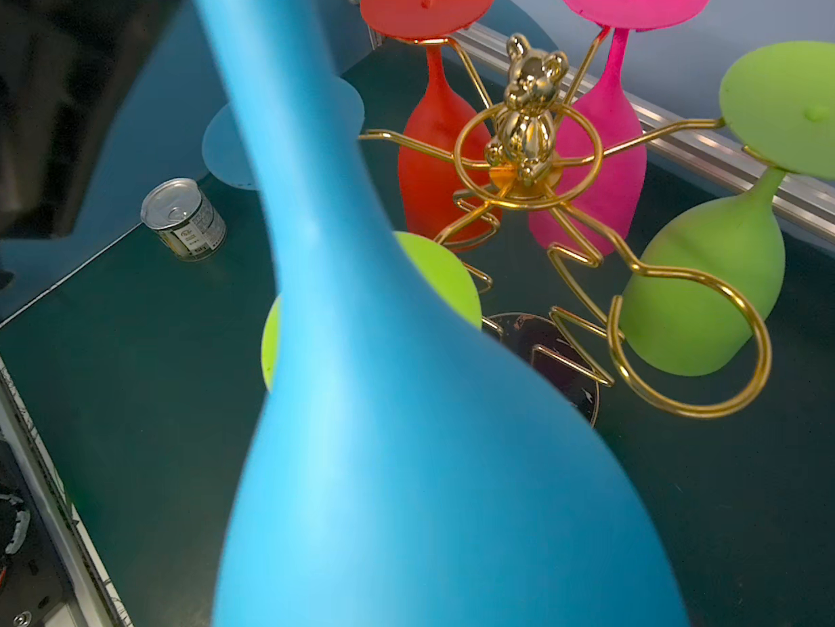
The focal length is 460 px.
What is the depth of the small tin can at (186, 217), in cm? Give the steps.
Real size ≈ 7.0 cm
Edges: (163, 241), (206, 198)
Apparent size = √((206 - 163)² + (241 - 198)²) = 61 px
Depth = focal length · real size / apparent size = 460 · 7.0 / 61 = 52.8 cm
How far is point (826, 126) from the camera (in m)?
0.183
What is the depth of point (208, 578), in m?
0.413
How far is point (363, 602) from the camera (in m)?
0.050
